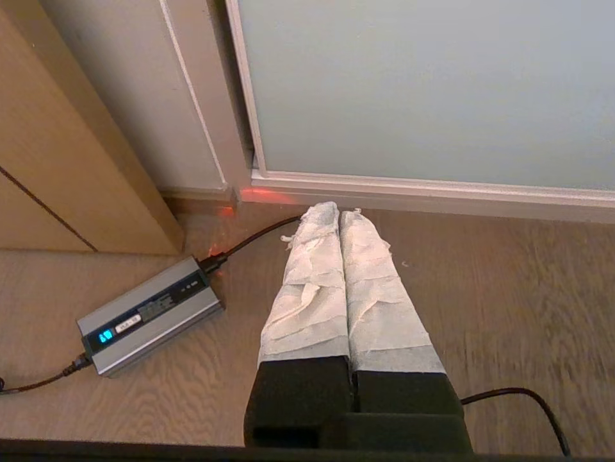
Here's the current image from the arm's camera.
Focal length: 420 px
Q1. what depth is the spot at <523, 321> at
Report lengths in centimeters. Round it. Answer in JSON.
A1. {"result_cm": 71}

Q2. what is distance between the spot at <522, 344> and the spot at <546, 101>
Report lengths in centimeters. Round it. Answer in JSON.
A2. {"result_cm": 39}

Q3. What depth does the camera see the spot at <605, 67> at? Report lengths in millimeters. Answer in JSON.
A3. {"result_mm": 496}

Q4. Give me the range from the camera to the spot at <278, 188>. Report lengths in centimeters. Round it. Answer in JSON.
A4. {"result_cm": 77}

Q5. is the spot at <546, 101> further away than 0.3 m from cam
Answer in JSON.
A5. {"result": true}

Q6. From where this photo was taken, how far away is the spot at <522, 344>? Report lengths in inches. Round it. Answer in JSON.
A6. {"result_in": 27}

